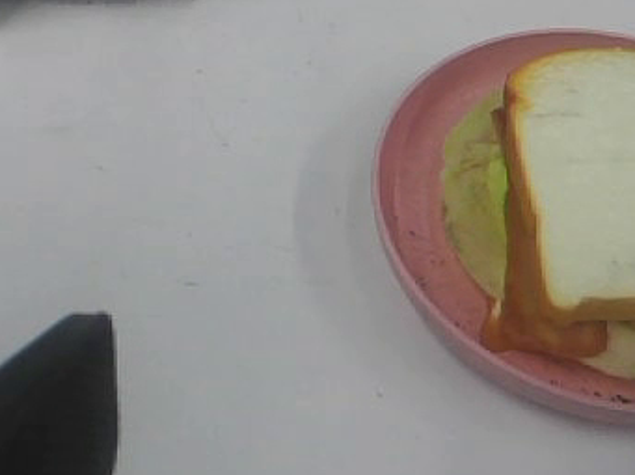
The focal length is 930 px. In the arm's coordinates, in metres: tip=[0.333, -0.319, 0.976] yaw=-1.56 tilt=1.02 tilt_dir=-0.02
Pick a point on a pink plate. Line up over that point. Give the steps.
Pink plate: pixel (416, 215)
Where the gripper would land: below the image
Error right in the image ≈ 0.032 m
Error up in the image ≈ 0.180 m
Image right, in the arm's axes = (cos(yaw), sin(yaw)) = (cos(-1.56), sin(-1.56)) = (0.011, -1.000)
Image up, in the arm's axes = (-sin(yaw), cos(yaw)) = (1.000, 0.011)
Move = error right × image right + error up × image up = 0.032 × (0.011, -1.000) + 0.180 × (1.000, 0.011) = (0.180, -0.030) m
New position = tip + move = (0.333, -0.319) + (0.180, -0.030) = (0.513, -0.349) m
Distance to move = √(0.180² + (-0.030)²) = 0.182 m
Lined up to begin with (within 0.02 m)? 0.182 ≥ 0.02, so no
